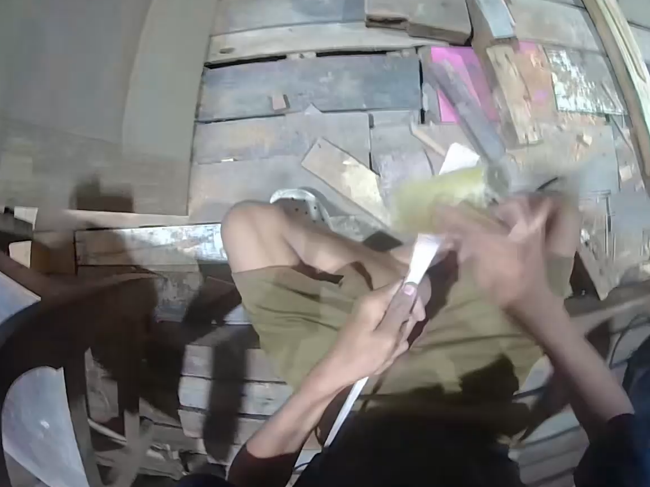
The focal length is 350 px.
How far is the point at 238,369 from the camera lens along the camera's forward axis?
0.615 metres

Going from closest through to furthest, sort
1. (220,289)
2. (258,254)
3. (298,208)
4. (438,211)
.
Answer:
(438,211) < (258,254) < (298,208) < (220,289)

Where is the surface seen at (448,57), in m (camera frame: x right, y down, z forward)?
(0.269, -0.412, 0.652)

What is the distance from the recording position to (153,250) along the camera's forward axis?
73.0 centimetres

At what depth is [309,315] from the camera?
0.480 meters

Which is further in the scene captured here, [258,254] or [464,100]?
[464,100]

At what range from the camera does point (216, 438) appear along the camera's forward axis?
0.637m

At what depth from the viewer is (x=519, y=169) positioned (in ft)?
2.148

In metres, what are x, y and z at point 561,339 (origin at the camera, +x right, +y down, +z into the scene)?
(0.247, 0.111, 0.295)

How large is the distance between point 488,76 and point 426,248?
0.526 meters

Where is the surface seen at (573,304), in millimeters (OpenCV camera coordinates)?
(546, 152, 618)

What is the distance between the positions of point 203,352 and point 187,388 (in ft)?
0.348

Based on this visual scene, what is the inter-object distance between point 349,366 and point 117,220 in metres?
0.671

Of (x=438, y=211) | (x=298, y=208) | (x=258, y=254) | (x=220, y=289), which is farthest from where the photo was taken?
(x=220, y=289)

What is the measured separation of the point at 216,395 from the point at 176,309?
0.222 m

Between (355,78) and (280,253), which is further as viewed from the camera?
(355,78)

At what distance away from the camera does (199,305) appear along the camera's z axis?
0.734 meters

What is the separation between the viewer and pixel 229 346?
2.021 feet

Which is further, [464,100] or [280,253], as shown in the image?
[464,100]

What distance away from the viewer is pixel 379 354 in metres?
0.306

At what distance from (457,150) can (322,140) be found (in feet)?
1.328

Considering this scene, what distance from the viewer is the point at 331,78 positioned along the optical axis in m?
0.684

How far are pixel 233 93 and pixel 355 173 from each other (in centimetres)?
33.2
